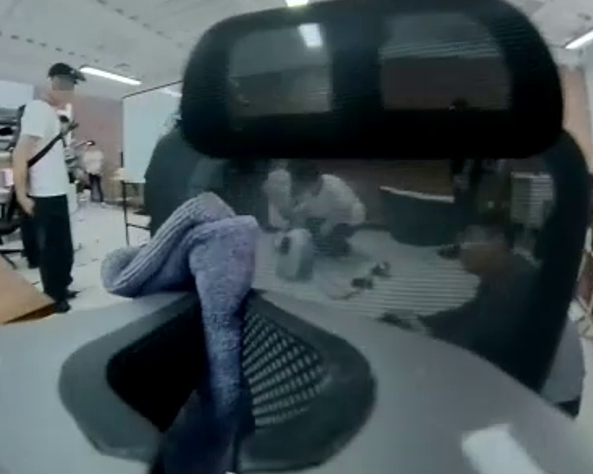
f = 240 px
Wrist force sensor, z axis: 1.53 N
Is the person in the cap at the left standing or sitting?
standing up
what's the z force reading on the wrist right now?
The wrist z force reads 1.53 N.
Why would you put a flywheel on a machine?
It stores rotational energy and smooths out changes in speed.
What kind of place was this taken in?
It's an indoor workspace with a pale floor and ceiling lights.
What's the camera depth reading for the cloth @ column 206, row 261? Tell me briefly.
Roughly 3.5 inches.
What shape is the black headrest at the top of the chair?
It's a wide rectangle with rounded corners.
